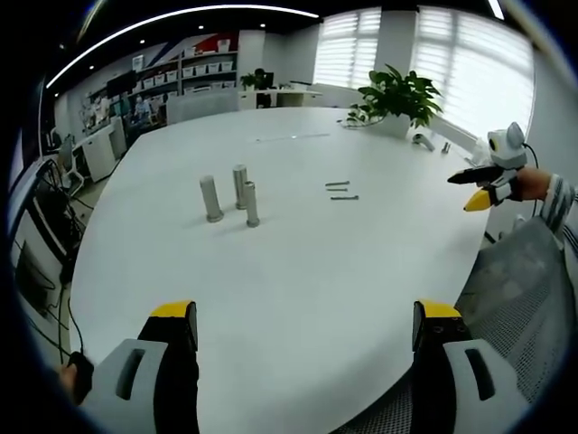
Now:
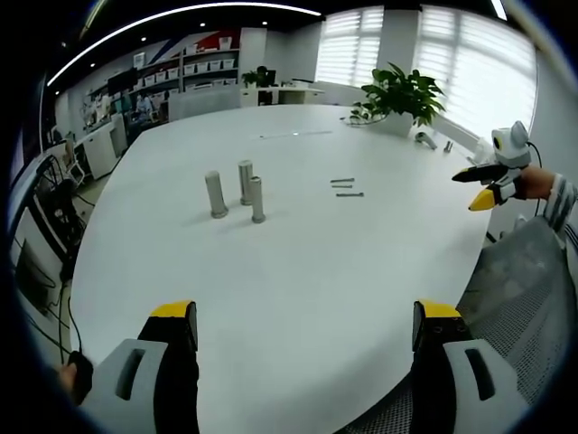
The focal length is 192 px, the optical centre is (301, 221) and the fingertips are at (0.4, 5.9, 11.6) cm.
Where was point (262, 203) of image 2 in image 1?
[256, 207]
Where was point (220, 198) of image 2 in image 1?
[215, 202]
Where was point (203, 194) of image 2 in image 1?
[199, 198]
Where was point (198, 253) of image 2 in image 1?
[194, 256]
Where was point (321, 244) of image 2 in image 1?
[316, 247]
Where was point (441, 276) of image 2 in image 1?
[437, 277]
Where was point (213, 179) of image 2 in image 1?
[208, 184]
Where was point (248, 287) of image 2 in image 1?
[243, 289]
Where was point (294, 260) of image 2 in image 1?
[289, 264]
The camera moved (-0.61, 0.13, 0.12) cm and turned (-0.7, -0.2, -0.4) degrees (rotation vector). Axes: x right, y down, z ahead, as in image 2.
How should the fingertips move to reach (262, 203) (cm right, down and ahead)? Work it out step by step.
Same point in image 1: (256, 207)
Lens distortion: small
Corrected for the turn = (256, 207) rotated by (0.7, 0.2, 0.4) degrees = (257, 204)
Parallax in x = 257 - 262 = -5 px, too small to triangulate
Estimated depth ~ 24.4 cm
Right of the camera = (x - centre x) * depth / focal length = (262 - 301) * 24.4 / 192 = -5.0 cm
Down from the camera = (y - centre y) * depth / focal length = (203 - 221) * 24.4 / 192 = -2.3 cm
Offset = (right, down, depth) - fingertips = (-5.0, -2.3, 24.4) - (0.4, 5.9, 11.6) = (-5.4, -8.2, 12.8) cm
Between the fingers? no
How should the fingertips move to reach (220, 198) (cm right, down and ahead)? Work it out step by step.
Same point in image 1: (215, 202)
Lens distortion: small
Corrected for the turn = (215, 202) rotated by (0.7, 0.2, 0.4) degrees = (216, 199)
Parallax in x = 216 - 220 = -4 px, too small to triangulate
Estimated depth ~ 24.4 cm
Right of the camera ~ -11.0 cm
Down from the camera ~ -3.1 cm
Offset = (right, down, depth) - fingertips = (-11.0, -3.1, 24.4) - (0.4, 5.9, 11.6) = (-11.4, -9.0, 12.8) cm
Between the fingers? no
